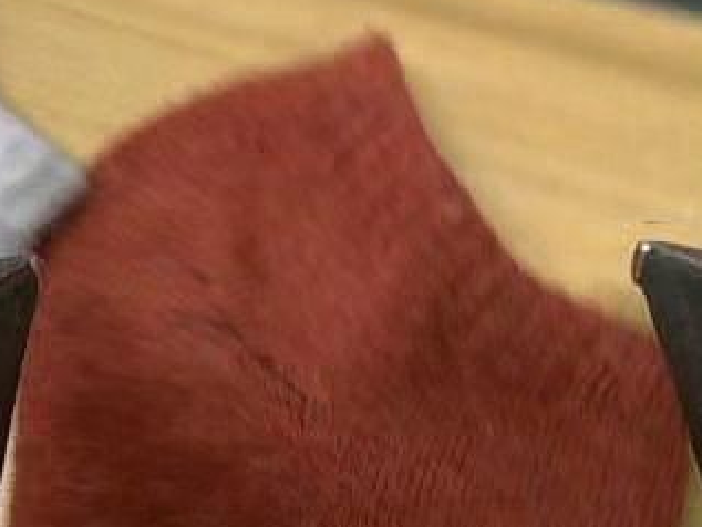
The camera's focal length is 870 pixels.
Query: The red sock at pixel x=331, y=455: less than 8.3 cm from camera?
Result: No
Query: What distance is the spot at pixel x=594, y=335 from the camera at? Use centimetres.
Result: 12.1 cm
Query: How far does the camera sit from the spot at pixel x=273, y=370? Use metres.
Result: 0.115 m
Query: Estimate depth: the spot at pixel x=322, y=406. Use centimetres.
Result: 11.2 cm
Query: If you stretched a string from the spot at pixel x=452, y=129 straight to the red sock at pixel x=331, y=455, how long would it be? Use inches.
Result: 2.2 in
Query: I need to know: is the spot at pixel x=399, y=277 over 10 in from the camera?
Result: No
